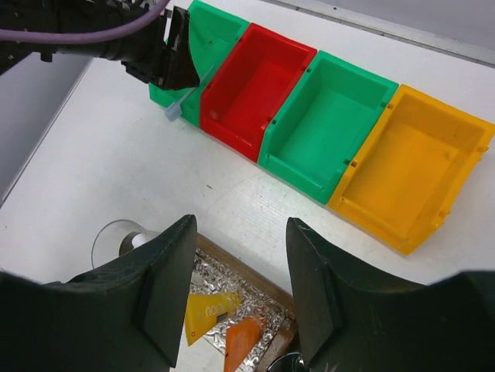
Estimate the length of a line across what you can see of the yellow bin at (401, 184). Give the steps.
Physical size ~ 18.0 cm
Edge pixels: (372, 232), (450, 106)
Size in the image = sqrt((450 - 372)**2 + (232 - 106)**2) = 148 px
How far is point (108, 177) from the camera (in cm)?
57.3
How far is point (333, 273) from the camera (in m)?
0.077
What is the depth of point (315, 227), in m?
0.453
